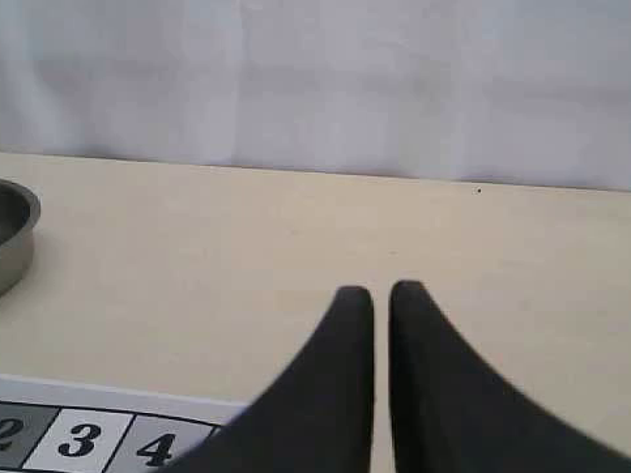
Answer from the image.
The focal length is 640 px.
**In terms of depth, which comes first from the camera: point (221, 305) or point (446, 387)?**
Point (446, 387) is nearer the lens.

**Which is farther from the spot the photo was taken from, point (76, 32) or point (9, 431)?**
I'd go with point (76, 32).

**Depth to point (290, 22), please. (Unit: inches) Round it.**
Close to 26 in.

**From the camera, how far is point (553, 86) (inches)? Round it.**
The depth is 26 in.

**Please report the distance between the lens and point (444, 426). (Unit: inches) Round it.**
Maybe 3 in.

**How far do you reckon point (446, 387) is from point (290, 22) (inches)? Round it.**
Best guess: 24 in.

